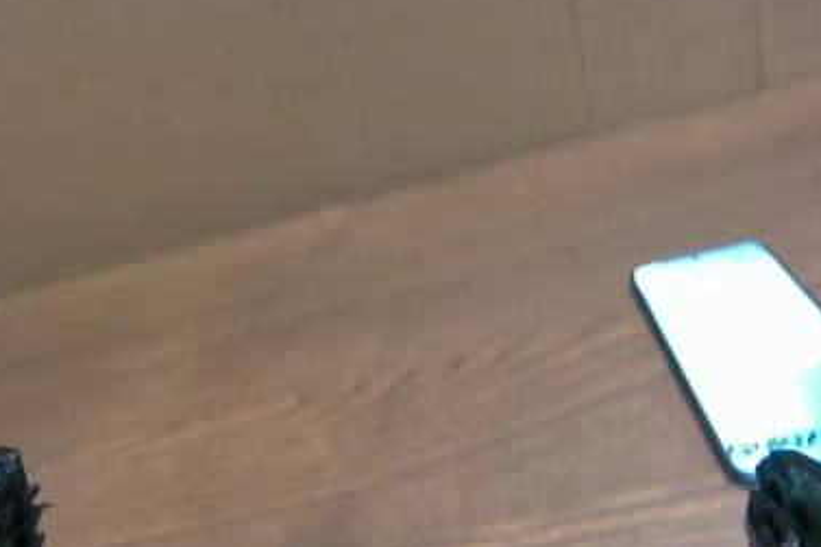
Sideways distance, fingertips to the phone? Reply in plain English. Answer: 18.2cm right to line up with the phone.
Is the phone beyond where the jaws end up after a 32cm advance along their pointing direction? Yes or no? Answer: no
